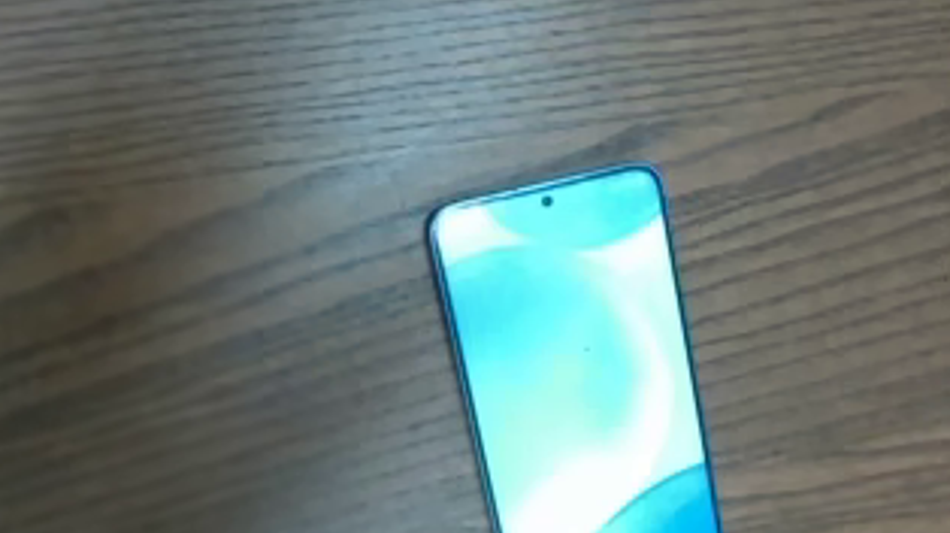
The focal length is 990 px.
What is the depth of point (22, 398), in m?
0.293
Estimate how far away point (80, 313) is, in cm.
29.2
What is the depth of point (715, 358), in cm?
33.1
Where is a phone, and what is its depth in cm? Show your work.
Position in the image: (555, 249)
Edge pixels: (473, 440), (698, 391)
Size in pixels = √((698 − 473)² + (440 − 391)²) = 230 px
Actual size ≈ 7.5 cm
Distance = focal length × actual size / size in pixels = 990 × 7.5 / 230 = 32.3 cm
